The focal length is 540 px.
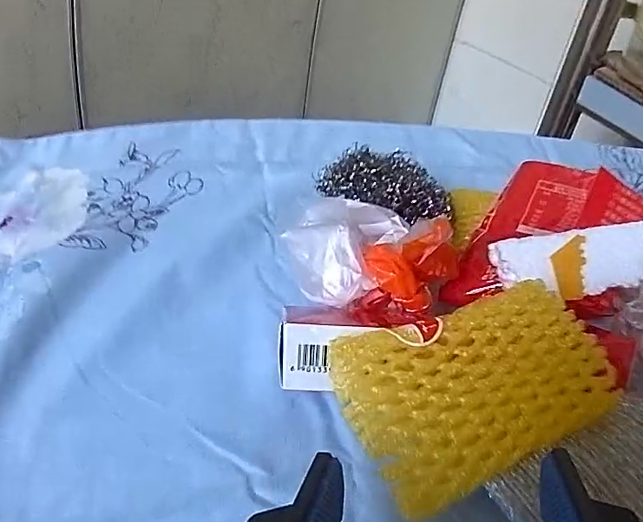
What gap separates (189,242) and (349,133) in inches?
5.20

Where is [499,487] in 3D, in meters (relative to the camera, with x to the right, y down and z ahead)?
(0.047, 0.061, 0.129)

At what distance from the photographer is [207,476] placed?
0.560 ft

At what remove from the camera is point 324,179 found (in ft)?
0.810

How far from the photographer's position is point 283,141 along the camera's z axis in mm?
323

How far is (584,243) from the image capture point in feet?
0.636

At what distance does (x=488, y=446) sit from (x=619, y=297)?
0.098 meters

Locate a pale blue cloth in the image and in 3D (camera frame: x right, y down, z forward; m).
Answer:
(120, 401), at (-0.079, 0.050, 0.190)

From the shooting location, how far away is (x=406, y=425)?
0.456ft

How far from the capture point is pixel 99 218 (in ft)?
0.860

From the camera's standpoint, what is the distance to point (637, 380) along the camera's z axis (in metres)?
0.176

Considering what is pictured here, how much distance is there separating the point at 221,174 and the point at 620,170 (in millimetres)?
273

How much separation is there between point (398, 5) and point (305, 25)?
0.665ft

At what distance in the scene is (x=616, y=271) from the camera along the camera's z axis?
0.191 m

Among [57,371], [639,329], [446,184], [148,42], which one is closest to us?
[639,329]

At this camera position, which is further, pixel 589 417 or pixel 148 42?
pixel 148 42

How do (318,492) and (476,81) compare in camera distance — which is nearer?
(318,492)

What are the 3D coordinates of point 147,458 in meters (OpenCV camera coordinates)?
(-0.065, 0.066, 0.174)
